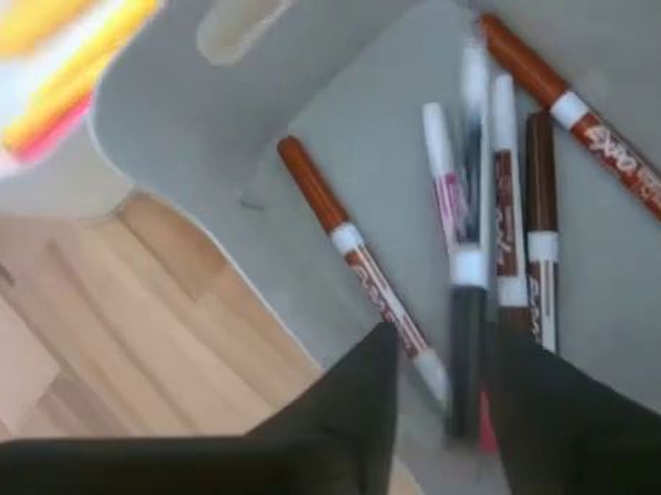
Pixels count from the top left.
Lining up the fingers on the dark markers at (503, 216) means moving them 2.9cm to the right and 1.0cm up.
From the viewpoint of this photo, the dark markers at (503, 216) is 17.7cm away.
